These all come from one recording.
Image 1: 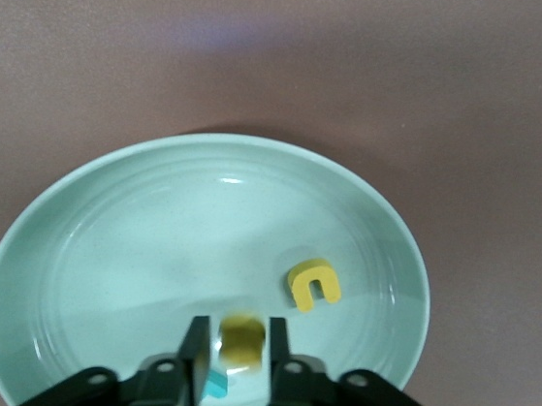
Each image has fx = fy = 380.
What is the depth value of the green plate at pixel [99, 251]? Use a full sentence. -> From where the picture was taken, the green plate at pixel [99, 251] is about 16.8cm away.
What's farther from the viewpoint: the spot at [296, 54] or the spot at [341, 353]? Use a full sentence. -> Between the spot at [296, 54] and the spot at [341, 353], the one lying at greater depth is the spot at [341, 353].
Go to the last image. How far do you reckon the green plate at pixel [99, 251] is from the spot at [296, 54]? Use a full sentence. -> From the green plate at pixel [99, 251] to the spot at [296, 54] it is 12.1cm.
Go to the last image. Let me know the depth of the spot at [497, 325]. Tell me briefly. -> The spot at [497, 325] sits 21.9cm from the camera.
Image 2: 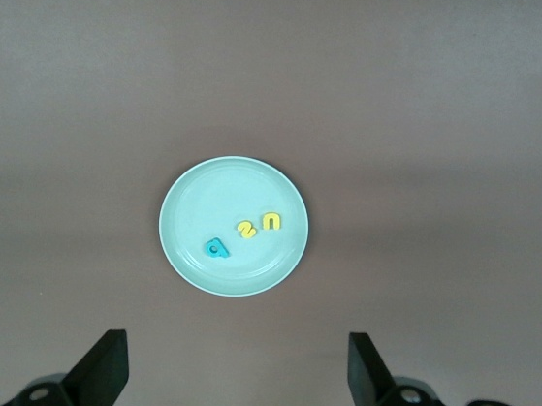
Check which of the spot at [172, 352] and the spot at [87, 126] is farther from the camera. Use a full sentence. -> Given the spot at [172, 352] and the spot at [87, 126], the farther one from the lens is the spot at [172, 352].
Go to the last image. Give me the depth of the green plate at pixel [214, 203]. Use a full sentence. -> As far as I can tell, the green plate at pixel [214, 203] is 50.8cm from the camera.
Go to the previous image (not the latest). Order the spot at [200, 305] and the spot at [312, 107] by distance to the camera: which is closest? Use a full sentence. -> When the spot at [200, 305] and the spot at [312, 107] are compared by distance to the camera, the closer is the spot at [312, 107].
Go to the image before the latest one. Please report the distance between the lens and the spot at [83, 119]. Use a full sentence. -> The range from the camera to the spot at [83, 119] is 14.9cm.
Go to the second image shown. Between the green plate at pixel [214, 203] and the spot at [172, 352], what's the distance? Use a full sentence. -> The distance of the green plate at pixel [214, 203] from the spot at [172, 352] is about 25.3cm.
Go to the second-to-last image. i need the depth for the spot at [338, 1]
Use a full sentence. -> Relative to the camera, the spot at [338, 1] sits at a depth of 14.4cm.
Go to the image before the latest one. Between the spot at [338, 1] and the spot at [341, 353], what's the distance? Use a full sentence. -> The distance separating the spot at [338, 1] and the spot at [341, 353] is roughly 17.1cm.
